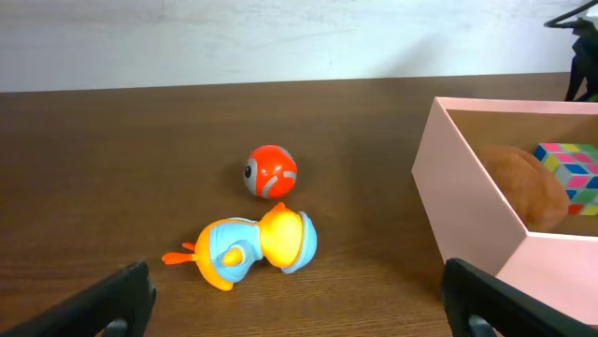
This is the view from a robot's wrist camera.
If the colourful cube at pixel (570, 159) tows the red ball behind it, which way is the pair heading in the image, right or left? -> right
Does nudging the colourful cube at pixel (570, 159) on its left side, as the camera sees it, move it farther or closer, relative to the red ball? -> farther
